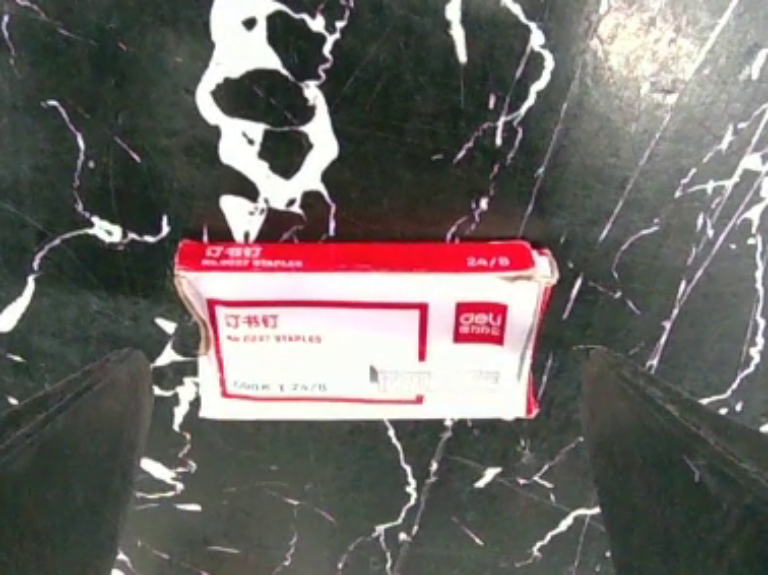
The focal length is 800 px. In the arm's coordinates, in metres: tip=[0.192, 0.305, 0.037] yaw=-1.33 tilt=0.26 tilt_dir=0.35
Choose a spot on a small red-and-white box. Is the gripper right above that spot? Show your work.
Small red-and-white box: at (360, 332)
Where the gripper would land: (364, 340)
Gap right in the picture ~ 0.000 m
Gap up in the picture ~ 0.002 m
Picture right, in the arm's axes = (cos(yaw), sin(yaw)) = (cos(-1.33), sin(-1.33)) = (0.238, -0.971)
Picture up, in the arm's axes = (-sin(yaw), cos(yaw)) = (0.971, 0.238)
Move = gap right * picture right + gap up * picture up = 0.000 * (0.238, -0.971) + 0.002 * (0.971, 0.238) = (0.002, 0.000) m
Goal = tip + move = (0.192, 0.305) + (0.002, 0.000) = (0.194, 0.305) m
Length of the move = sqrt(0.002**2 + 0.000**2) = 0.002 m
Lined up (within 0.02 m)? 0.002 < 0.02, so yes
